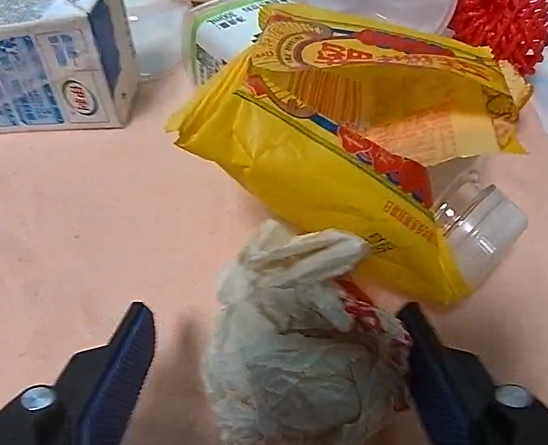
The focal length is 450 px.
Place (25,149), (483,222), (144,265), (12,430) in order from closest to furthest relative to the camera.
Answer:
1. (12,430)
2. (483,222)
3. (144,265)
4. (25,149)

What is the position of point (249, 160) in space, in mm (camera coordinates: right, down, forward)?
(-6, -15, 108)

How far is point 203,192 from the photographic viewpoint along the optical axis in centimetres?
18.0

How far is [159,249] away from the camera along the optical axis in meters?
0.163

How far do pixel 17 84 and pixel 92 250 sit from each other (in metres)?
0.086

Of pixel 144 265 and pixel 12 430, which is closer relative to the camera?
pixel 12 430

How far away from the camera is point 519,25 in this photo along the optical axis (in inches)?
7.83

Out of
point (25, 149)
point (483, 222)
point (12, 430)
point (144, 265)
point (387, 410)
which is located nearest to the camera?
point (12, 430)

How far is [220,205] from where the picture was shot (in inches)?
6.95

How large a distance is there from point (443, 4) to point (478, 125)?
102mm

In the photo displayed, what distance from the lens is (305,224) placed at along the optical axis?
11.6 cm

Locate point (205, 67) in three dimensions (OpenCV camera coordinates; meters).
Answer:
(-0.030, -0.067, 0.185)

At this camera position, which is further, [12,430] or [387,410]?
[387,410]

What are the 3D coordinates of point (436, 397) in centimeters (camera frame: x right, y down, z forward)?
(3.4, 3.7, 8.6)

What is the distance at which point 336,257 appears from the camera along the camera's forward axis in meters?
0.105

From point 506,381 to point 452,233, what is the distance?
60mm

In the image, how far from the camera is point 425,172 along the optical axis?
4.48 inches

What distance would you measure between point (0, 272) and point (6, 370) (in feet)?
0.137

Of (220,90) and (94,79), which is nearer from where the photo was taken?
(220,90)

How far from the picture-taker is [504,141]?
0.366 feet

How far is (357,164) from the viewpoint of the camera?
0.109 meters

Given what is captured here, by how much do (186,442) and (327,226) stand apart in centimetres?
7.8
